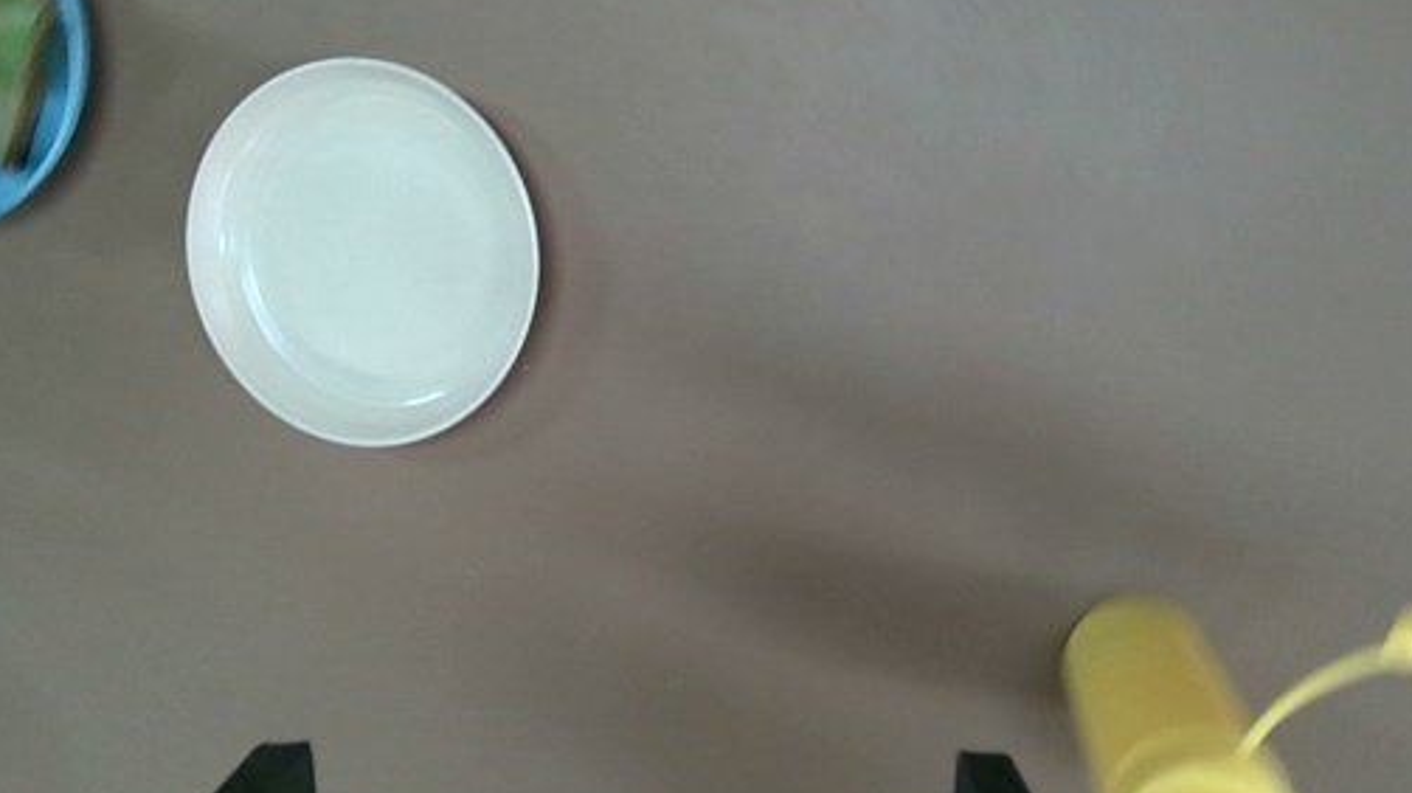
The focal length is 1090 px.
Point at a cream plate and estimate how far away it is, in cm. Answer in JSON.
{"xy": [361, 243], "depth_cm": 57.4}
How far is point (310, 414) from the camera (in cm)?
58.4
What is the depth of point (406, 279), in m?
0.572
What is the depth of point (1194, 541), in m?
0.518
